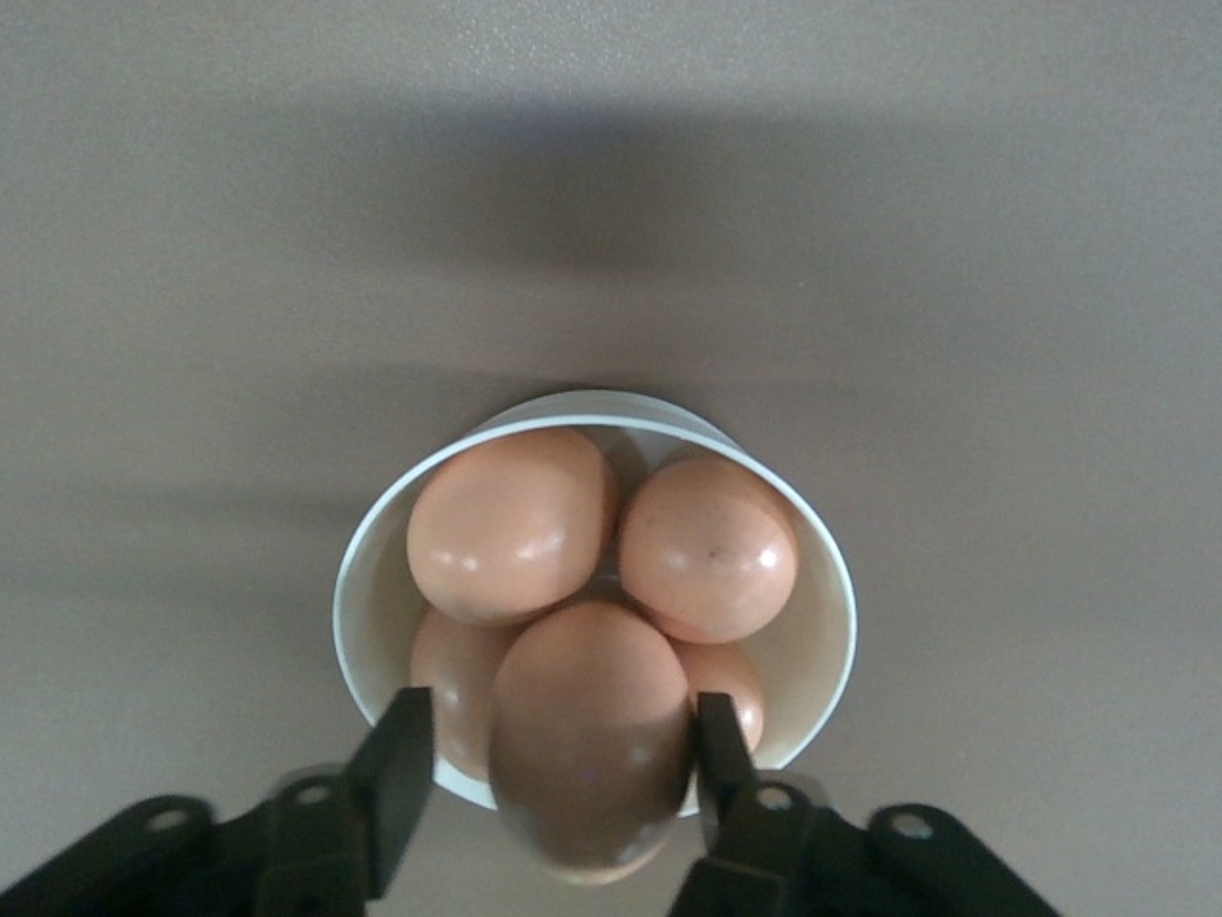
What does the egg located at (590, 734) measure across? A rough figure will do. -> 38 mm
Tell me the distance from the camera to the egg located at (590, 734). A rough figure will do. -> I'd estimate 135 mm.
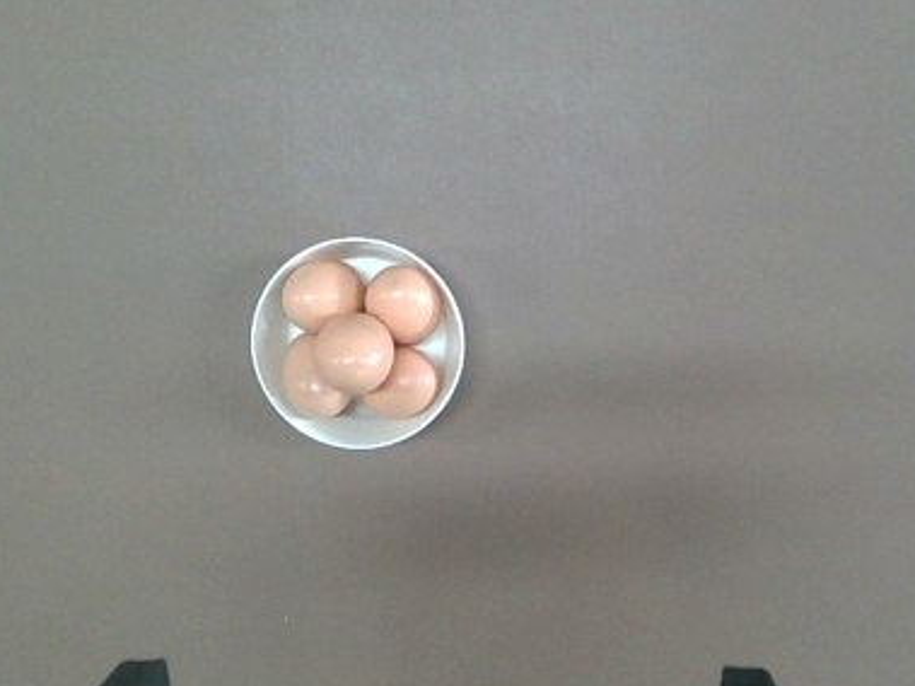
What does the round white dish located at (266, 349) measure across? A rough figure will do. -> 123 mm
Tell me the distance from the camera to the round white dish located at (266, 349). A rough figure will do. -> I'd estimate 533 mm.
